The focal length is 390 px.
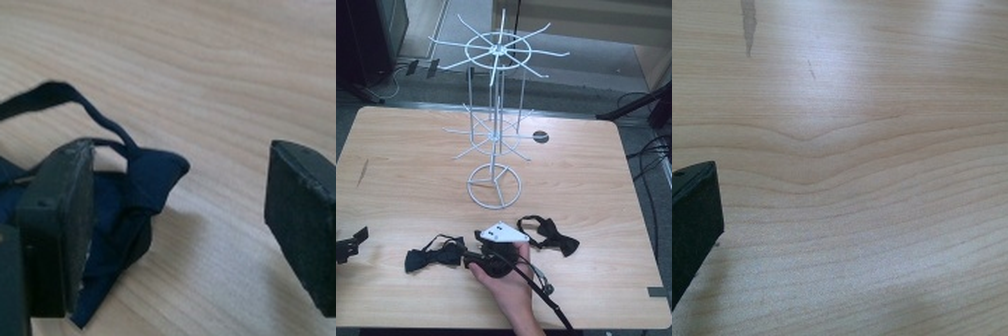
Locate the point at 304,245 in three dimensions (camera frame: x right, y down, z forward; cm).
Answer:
(2.8, 1.6, 8.3)

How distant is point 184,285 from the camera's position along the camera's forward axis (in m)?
0.123

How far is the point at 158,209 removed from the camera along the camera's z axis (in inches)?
4.54

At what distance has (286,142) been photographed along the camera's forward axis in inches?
3.83

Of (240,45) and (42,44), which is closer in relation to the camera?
(240,45)

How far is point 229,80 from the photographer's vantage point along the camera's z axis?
0.173 m

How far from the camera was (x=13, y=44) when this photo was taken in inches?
8.92

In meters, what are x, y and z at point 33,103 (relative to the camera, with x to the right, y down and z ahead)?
(-0.048, -0.023, 0.137)

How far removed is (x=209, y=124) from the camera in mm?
160

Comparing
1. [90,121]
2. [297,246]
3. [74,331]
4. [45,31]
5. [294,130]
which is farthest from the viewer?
[45,31]

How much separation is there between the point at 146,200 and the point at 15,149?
0.087 m

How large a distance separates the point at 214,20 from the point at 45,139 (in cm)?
10.5

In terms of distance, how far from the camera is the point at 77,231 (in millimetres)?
79

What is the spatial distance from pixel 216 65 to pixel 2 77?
11.6 cm

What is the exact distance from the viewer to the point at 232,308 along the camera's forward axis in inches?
4.61

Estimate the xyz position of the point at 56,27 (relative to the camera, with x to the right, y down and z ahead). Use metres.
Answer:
(-0.067, -0.084, 0.227)

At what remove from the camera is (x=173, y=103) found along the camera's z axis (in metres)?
0.171

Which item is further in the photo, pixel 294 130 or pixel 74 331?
pixel 294 130

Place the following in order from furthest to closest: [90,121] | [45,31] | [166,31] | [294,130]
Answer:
[45,31]
[166,31]
[90,121]
[294,130]

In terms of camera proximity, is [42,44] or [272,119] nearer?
[272,119]

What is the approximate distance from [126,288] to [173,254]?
0.018 m

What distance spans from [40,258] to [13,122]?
0.428 feet

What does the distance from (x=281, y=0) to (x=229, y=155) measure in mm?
101
